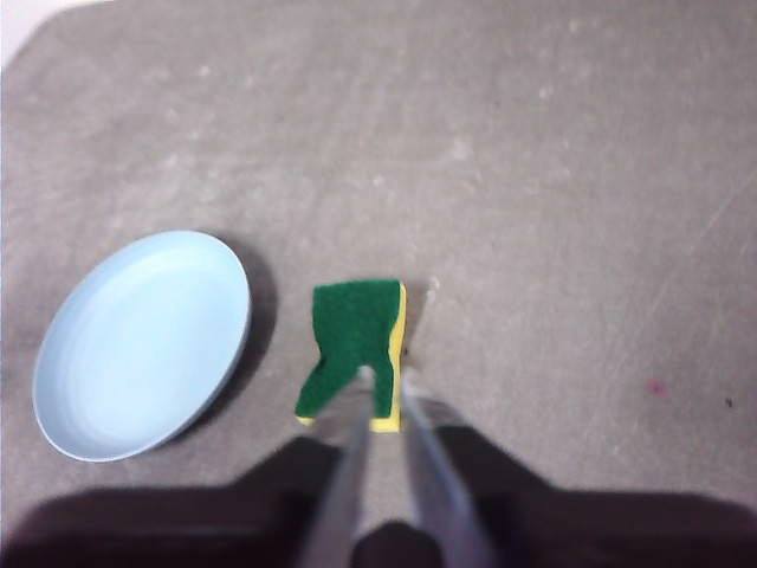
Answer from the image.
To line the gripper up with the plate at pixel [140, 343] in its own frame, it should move 8 inches left and 6 inches down.
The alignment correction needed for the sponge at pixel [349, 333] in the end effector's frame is 1 inch to the left and 4 inches down.
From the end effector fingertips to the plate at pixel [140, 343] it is 15 inches.
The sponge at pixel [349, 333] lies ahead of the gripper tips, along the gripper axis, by 8 inches.
